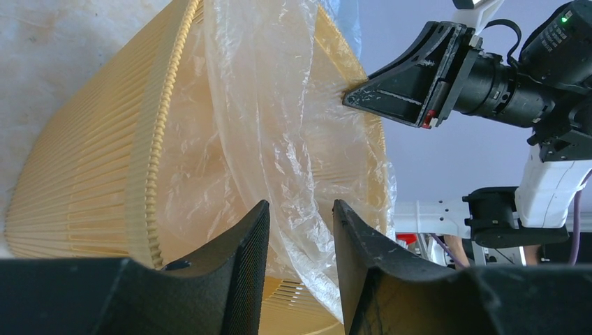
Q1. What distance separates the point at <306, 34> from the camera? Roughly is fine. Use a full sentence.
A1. The point at <306, 34> appears at a camera distance of 8 in.

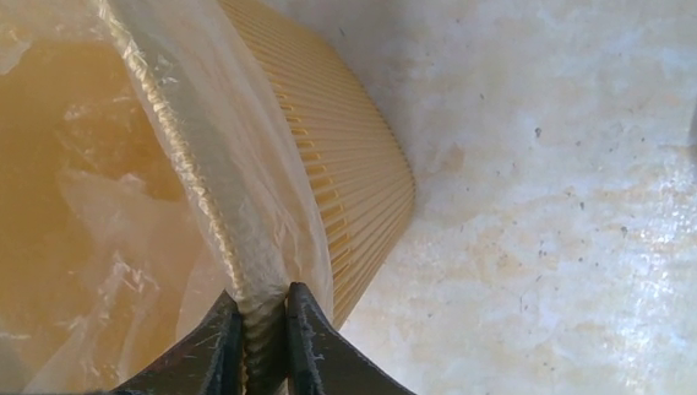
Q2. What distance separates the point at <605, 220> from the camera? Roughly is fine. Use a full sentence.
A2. The point at <605, 220> appears at a camera distance of 15 in.

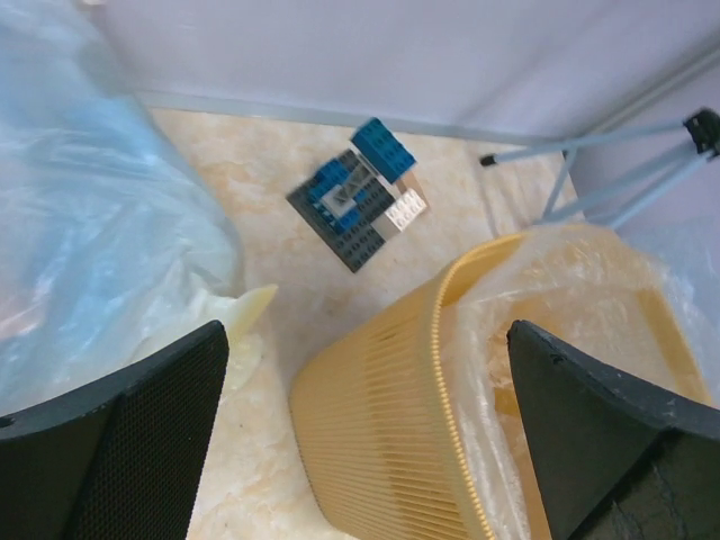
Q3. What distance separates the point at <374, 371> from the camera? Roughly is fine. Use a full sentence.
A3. The point at <374, 371> appears at a camera distance of 14 in.

